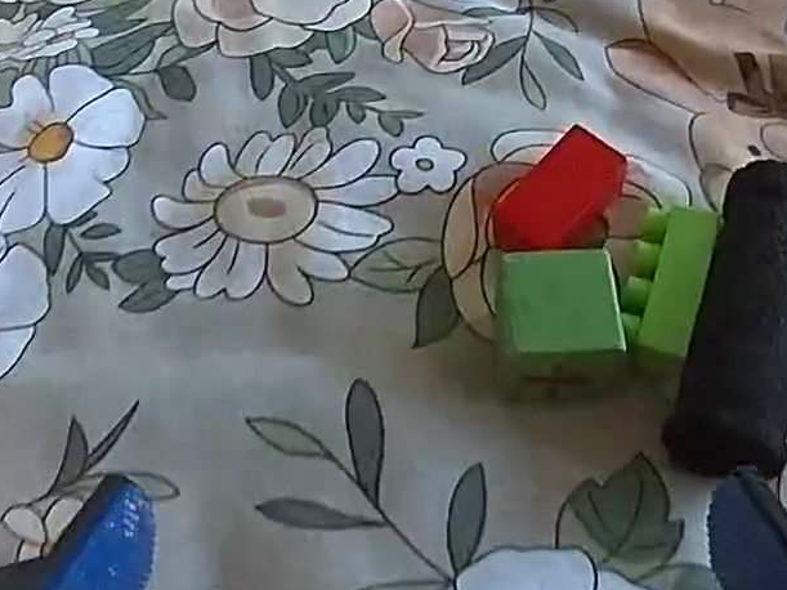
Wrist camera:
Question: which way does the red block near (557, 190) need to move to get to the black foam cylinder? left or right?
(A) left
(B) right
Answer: (B)

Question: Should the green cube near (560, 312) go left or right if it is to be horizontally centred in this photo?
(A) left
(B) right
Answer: (A)

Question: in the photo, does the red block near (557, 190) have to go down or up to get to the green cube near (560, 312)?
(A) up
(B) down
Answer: (B)

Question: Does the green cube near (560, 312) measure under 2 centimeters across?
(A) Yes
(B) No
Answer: (B)

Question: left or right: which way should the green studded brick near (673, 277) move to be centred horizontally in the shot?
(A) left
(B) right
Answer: (A)

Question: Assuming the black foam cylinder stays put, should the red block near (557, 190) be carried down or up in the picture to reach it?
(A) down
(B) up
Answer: (A)

